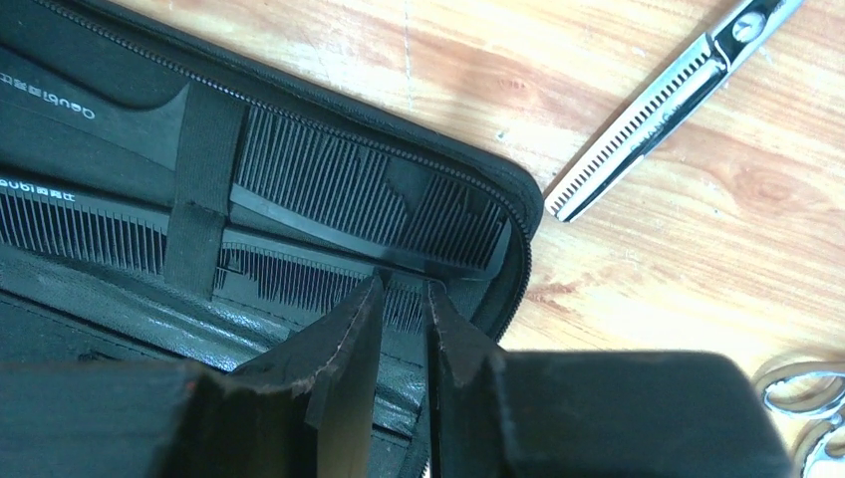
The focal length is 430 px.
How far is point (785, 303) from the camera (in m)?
0.148
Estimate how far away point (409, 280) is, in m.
0.151
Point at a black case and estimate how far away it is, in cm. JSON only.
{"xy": [215, 189], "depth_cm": 14.3}
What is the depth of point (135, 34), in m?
0.125
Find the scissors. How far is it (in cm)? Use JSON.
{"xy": [716, 54], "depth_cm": 11.5}
